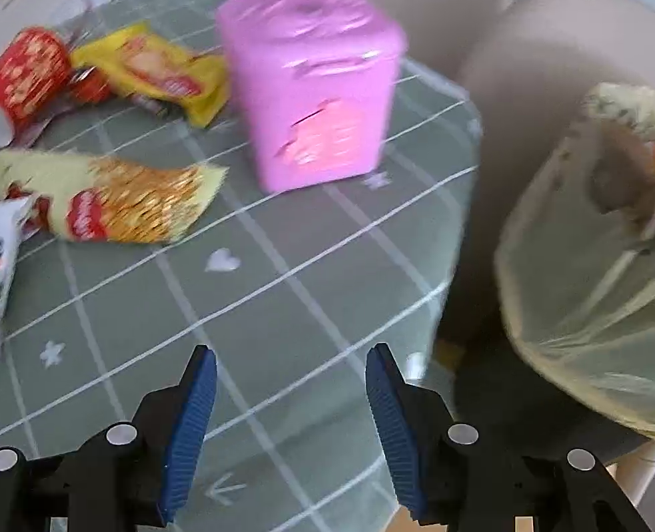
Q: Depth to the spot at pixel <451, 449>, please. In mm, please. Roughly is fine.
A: Maybe 75 mm.
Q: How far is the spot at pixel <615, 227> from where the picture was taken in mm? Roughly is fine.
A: Around 160 mm.
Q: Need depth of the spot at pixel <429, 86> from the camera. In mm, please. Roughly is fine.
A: That's 289 mm.
